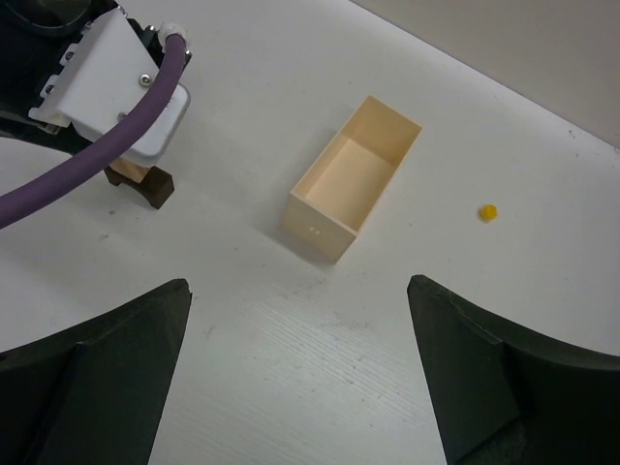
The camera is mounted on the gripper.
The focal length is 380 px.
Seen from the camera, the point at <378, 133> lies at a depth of 45.2cm.
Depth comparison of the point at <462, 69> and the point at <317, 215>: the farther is the point at <462, 69>.
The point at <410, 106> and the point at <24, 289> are 49.3cm apart.
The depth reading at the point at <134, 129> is 11.3cm.
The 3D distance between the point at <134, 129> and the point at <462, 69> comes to 59.9cm.
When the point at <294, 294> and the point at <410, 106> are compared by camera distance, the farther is the point at <410, 106>.
